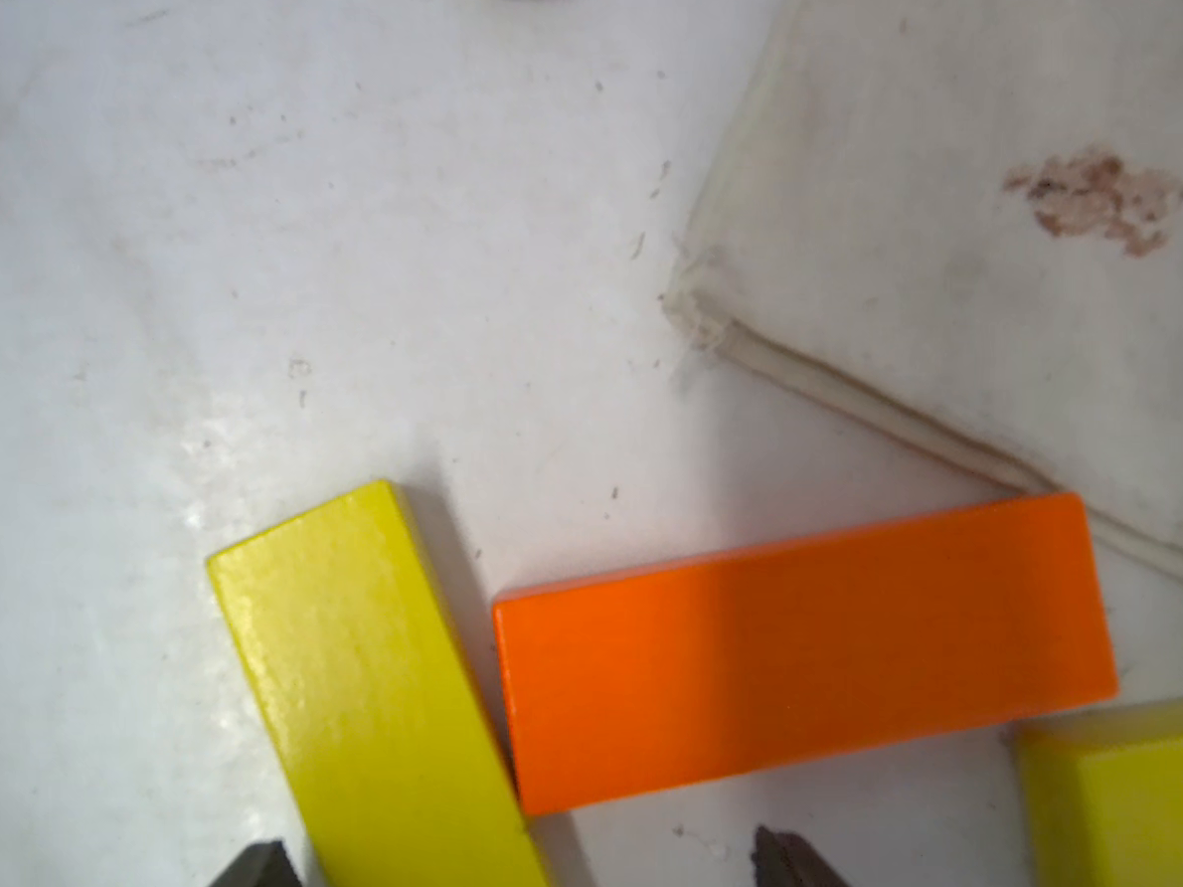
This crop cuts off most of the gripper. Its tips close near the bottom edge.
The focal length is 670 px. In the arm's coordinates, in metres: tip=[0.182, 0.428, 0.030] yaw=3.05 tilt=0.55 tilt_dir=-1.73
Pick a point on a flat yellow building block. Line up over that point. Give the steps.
Flat yellow building block: pixel (401, 770)
Going straight down, the gripper lands at: (522, 876)
Offset right in the picture ≈ -0.018 m
Offset up in the picture ≈ 0.014 m
Picture right, in the arm's axes = (cos(yaw), sin(yaw)) = (cos(3.05), sin(3.05)) = (-0.996, 0.091)
Picture up, in the arm's axes = (-sin(yaw), cos(yaw)) = (-0.091, -0.996)
Move = offset right × picture right + offset up × picture up = -0.018 × (-0.996, 0.091) + 0.014 × (-0.091, -0.996) = (0.017, -0.016) m
New position = tip + move = (0.182, 0.428) + (0.017, -0.016) = (0.199, 0.412) m
Distance to move = √(0.017² + (-0.016)²) = 0.023 m
Lined up already (within 0.02 m)? 0.023 ≥ 0.02, so no
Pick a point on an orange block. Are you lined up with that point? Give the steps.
Orange block: pixel (801, 646)
Going straight down, the gripper lands at: (522, 876)
Offset right in the picture ≈ 0.040 m
Offset up in the picture ≈ 0.031 m
Picture right, in the arm's axes = (cos(yaw), sin(yaw)) = (cos(3.05), sin(3.05)) = (-0.996, 0.091)
Picture up, in the arm's axes = (-sin(yaw), cos(yaw)) = (-0.091, -0.996)
Move = offset right × picture right + offset up × picture up = 0.040 × (-0.996, 0.091) + 0.031 × (-0.091, -0.996) = (-0.043, -0.027) m
New position = tip + move = (0.182, 0.428) + (-0.043, -0.027) = (0.139, 0.401) m
Distance to move = √((-0.043)² + (-0.027)²) = 0.051 m
Lined up (within 0.02 m)? 0.051 ≥ 0.02, so no
